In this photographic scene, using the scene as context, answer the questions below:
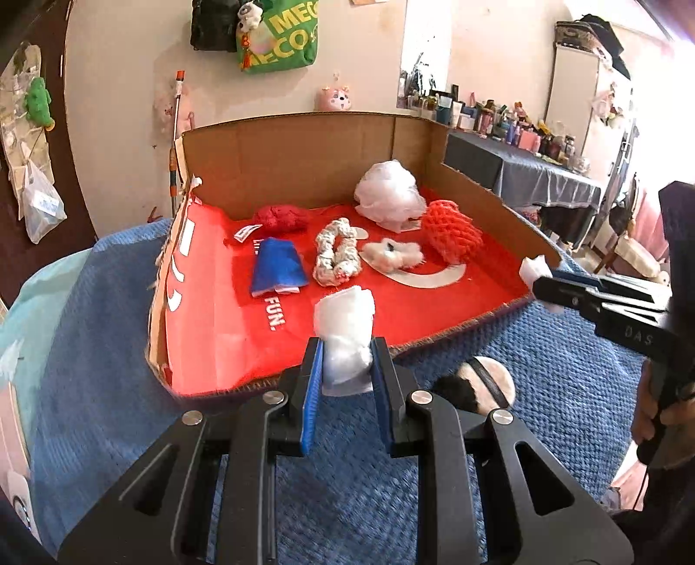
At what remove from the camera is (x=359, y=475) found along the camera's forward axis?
5.25 inches

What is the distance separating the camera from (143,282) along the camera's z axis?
240 mm

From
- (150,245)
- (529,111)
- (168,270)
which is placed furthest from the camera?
(529,111)

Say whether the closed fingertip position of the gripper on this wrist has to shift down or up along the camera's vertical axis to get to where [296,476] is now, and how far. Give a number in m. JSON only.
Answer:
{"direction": "down", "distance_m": 0.087}

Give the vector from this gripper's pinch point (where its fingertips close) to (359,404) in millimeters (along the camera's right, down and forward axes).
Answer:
(11, 53, 41)

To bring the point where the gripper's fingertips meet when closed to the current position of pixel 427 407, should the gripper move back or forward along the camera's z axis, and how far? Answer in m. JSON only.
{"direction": "back", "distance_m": 0.060}

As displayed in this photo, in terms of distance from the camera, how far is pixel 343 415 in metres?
0.164

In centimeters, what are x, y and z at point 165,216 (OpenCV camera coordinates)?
(-94.0, -31.8, 115.0)

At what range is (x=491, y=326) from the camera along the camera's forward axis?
0.750 feet

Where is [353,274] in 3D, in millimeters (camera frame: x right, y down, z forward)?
(8, -3, 254)

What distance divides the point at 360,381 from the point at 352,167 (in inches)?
12.24

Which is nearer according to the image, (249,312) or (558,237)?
(249,312)

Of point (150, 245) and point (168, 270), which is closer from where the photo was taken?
point (168, 270)

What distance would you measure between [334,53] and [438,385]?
1315 millimetres

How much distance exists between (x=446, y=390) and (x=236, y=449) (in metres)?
0.146

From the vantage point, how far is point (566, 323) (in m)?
0.231

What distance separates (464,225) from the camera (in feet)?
0.894

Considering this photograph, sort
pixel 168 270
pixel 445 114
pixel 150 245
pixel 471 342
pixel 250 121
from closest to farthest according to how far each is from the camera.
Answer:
pixel 168 270, pixel 471 342, pixel 250 121, pixel 150 245, pixel 445 114

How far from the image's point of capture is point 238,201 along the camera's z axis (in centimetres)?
32.2

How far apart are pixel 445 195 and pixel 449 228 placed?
0.117 metres

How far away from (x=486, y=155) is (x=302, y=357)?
0.972m

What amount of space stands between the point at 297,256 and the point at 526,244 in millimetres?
255

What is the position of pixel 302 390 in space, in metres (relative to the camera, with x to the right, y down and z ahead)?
(-0.014, 0.037, 0.082)

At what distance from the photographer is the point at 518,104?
1247 millimetres

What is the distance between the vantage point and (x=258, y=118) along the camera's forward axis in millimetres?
265

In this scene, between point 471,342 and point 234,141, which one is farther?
point 234,141

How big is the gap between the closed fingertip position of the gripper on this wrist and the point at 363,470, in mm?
87
